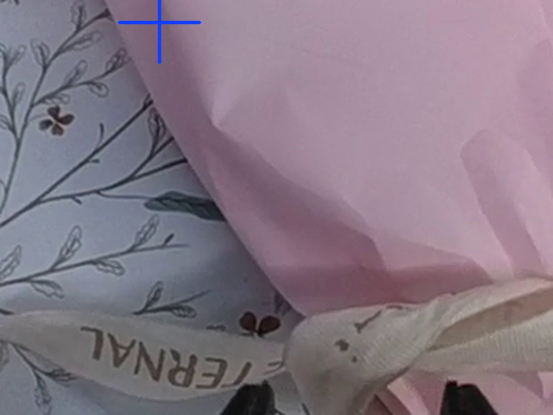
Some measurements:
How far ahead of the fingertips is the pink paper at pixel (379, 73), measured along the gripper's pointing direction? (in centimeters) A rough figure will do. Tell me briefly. 7cm from the fingertips.
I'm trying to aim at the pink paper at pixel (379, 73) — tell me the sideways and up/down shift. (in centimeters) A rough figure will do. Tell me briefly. About 1cm right and 4cm up.
